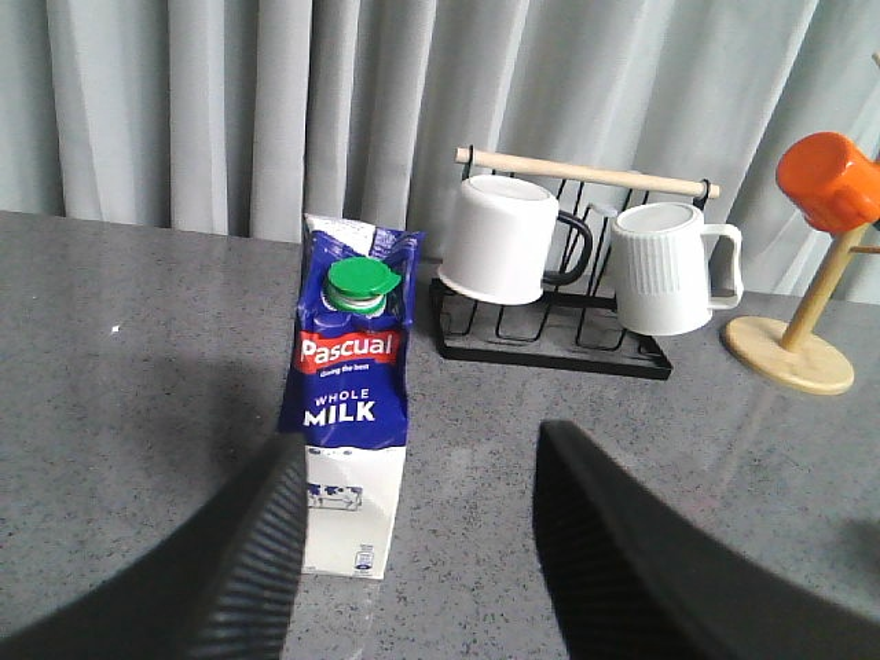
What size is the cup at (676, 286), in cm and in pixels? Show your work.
Real span ≈ 11.6 cm
Endpoints: (673, 203), (679, 333)
Span in the image = √((679 − 673)² + (333 − 203)²) = 130 px
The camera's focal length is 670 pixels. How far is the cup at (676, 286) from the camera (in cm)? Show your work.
Depth = focal length × real span / span in the image = 670 × 11.6 / 130 = 59.8 cm
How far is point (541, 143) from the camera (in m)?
0.80
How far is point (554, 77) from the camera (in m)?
0.76
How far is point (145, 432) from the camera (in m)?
0.47
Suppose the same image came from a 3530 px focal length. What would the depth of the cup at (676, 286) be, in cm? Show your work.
Depth = focal length × real span / span in the image = 3530 × 11.6 / 130 = 315.0 cm
